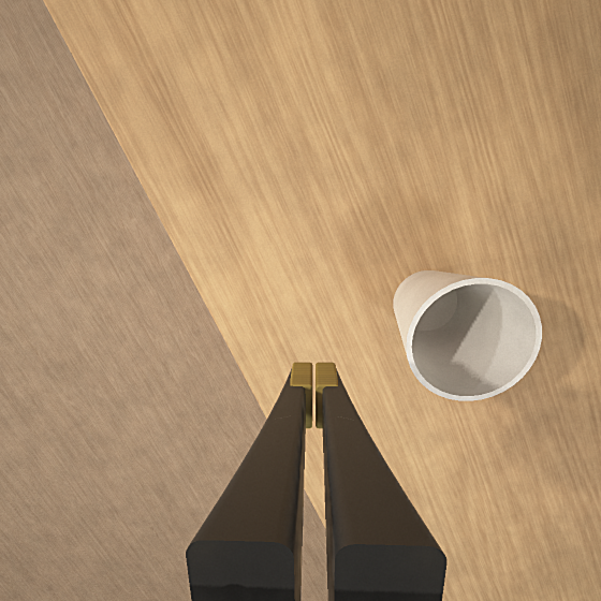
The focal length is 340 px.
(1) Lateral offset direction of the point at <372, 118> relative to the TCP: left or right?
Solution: right
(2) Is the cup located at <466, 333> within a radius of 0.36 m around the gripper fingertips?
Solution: yes
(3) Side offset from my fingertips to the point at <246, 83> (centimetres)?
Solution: left by 4.6
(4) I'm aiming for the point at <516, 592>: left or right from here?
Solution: right
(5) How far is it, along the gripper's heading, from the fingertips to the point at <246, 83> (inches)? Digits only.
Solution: 5.1
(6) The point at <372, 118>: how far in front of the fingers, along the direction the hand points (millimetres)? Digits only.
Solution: 129
